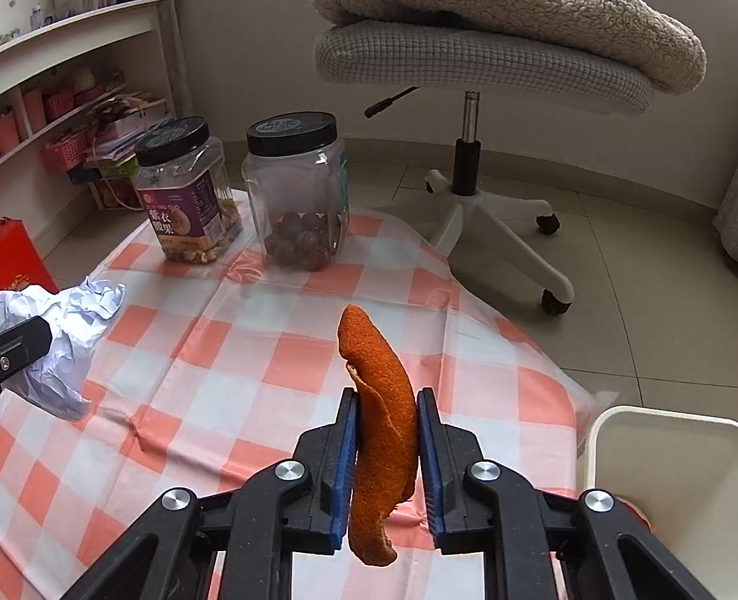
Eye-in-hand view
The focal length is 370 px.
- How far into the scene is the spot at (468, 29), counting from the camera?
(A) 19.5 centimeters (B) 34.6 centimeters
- B
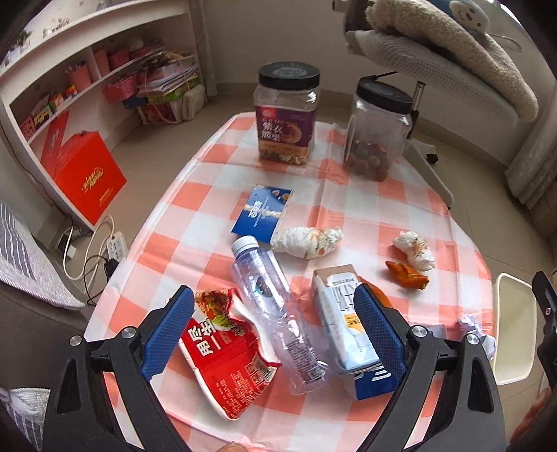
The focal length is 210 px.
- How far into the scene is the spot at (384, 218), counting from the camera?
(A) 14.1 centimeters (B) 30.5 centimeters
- B
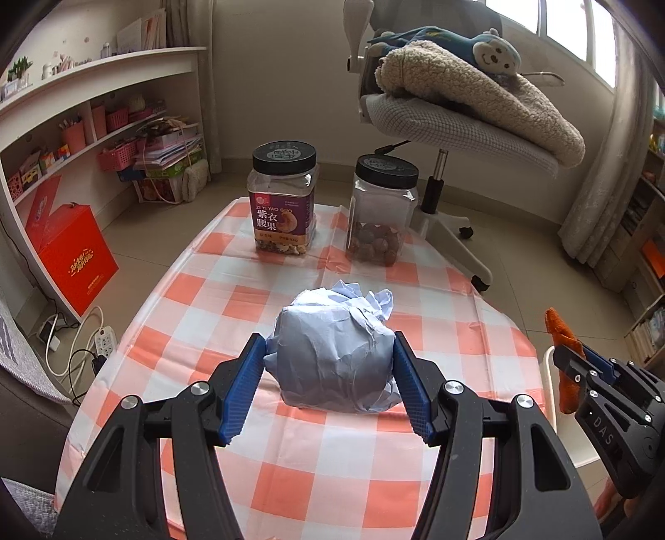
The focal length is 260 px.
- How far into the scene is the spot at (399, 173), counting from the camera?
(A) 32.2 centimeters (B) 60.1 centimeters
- A
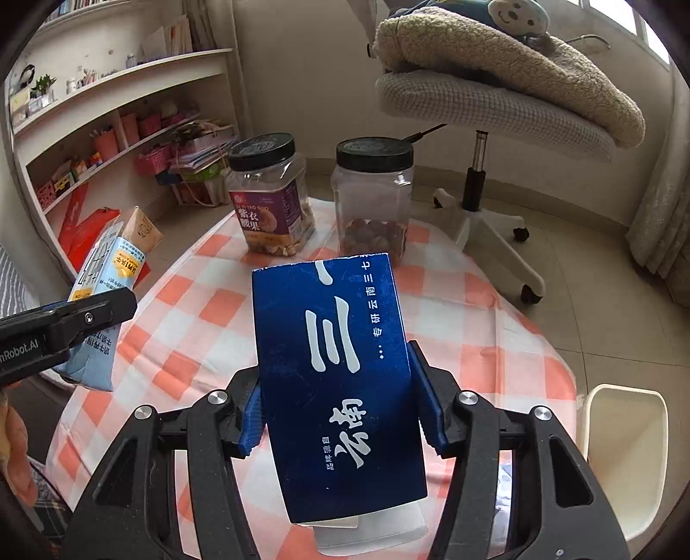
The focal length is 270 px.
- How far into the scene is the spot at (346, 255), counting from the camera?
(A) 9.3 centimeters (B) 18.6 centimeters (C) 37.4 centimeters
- C
